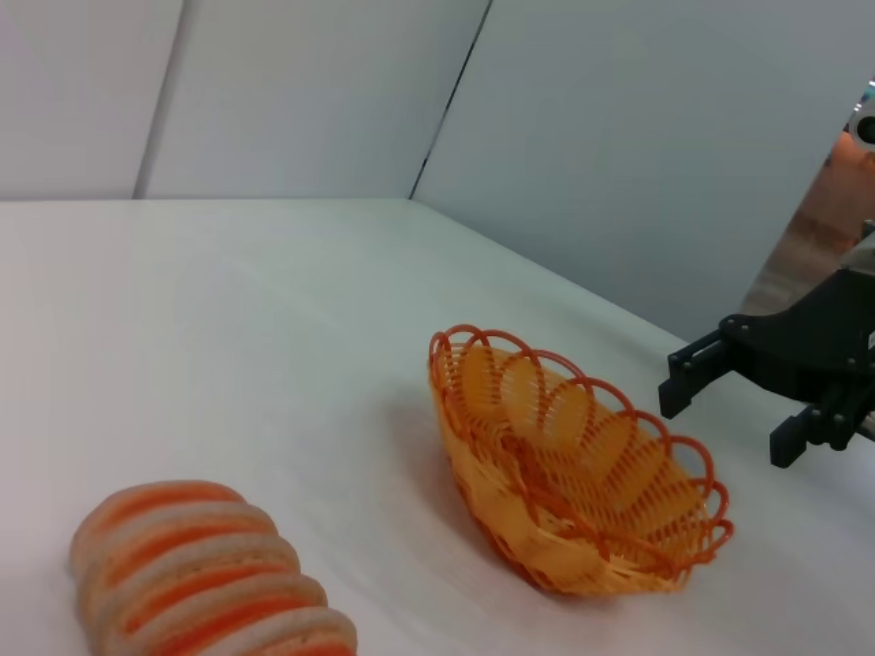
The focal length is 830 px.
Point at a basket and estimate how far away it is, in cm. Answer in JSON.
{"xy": [576, 488], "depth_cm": 40.2}
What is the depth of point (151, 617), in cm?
20.9
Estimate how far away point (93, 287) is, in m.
0.423
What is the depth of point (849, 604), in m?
0.439
